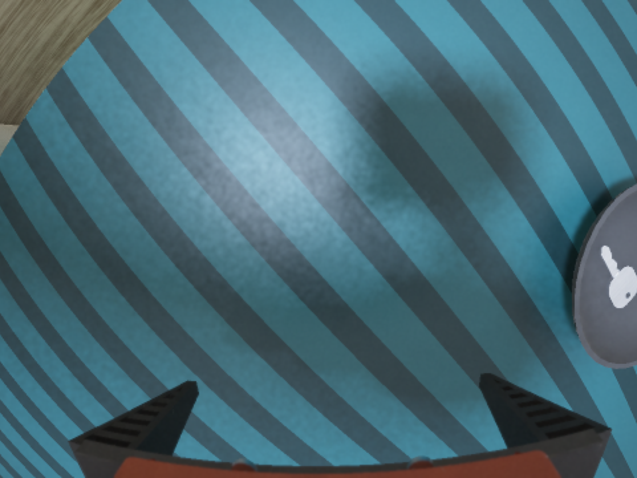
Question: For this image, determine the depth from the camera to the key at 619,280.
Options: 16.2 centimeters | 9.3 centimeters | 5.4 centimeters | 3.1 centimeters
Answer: 16.2 centimeters

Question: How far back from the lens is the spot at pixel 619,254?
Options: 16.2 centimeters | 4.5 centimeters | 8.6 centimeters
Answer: 16.2 centimeters

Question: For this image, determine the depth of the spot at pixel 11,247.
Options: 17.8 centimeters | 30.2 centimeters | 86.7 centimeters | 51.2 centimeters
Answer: 17.8 centimeters

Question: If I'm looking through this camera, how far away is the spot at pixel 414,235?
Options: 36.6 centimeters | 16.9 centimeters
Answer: 16.9 centimeters

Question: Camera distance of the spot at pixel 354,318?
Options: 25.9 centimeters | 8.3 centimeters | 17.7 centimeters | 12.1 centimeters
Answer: 17.7 centimeters

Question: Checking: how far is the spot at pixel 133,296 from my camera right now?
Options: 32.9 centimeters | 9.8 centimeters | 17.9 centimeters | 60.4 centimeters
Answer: 17.9 centimeters

